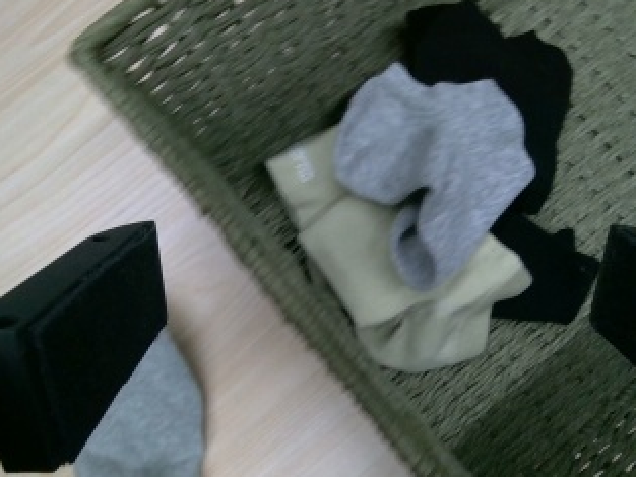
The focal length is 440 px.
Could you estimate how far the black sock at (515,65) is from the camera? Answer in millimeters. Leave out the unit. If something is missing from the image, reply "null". 215
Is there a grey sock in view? yes
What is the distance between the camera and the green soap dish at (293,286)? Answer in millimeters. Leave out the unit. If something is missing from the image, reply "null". null
